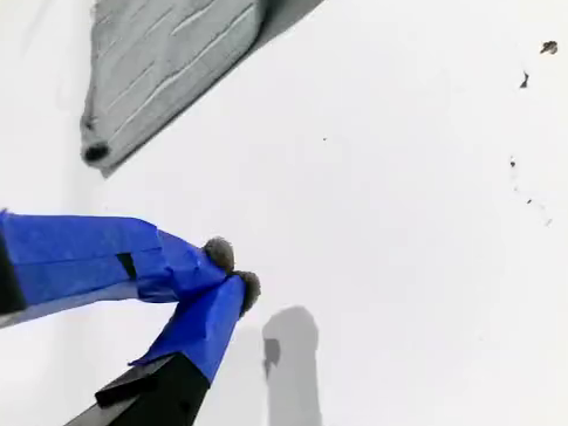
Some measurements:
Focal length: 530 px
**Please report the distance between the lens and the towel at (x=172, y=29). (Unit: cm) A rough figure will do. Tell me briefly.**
From where the picture was taken, the towel at (x=172, y=29) is about 27 centimetres away.

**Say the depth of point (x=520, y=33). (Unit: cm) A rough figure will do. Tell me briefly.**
Relative to the camera, point (x=520, y=33) sits at a depth of 13 centimetres.

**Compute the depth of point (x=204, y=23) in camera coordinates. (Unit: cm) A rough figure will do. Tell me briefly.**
Point (x=204, y=23) appears at a camera distance of 24 centimetres.

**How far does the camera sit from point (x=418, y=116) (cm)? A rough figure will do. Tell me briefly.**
The z-distance from the camera to point (x=418, y=116) is 15 centimetres.

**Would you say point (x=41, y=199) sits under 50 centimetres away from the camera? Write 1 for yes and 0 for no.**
1

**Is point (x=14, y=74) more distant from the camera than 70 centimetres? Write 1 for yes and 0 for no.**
0

